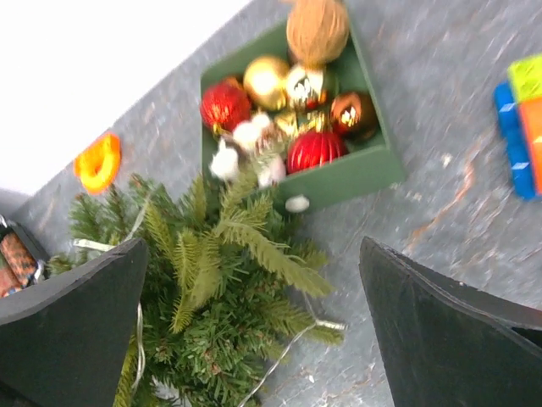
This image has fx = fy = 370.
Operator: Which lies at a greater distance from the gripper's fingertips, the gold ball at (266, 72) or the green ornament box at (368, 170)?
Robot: The gold ball.
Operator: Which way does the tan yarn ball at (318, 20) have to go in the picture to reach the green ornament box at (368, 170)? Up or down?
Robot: Down.
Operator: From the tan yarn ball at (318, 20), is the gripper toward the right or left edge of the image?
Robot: Left.
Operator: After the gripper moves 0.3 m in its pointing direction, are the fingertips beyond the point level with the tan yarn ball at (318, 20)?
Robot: Yes.
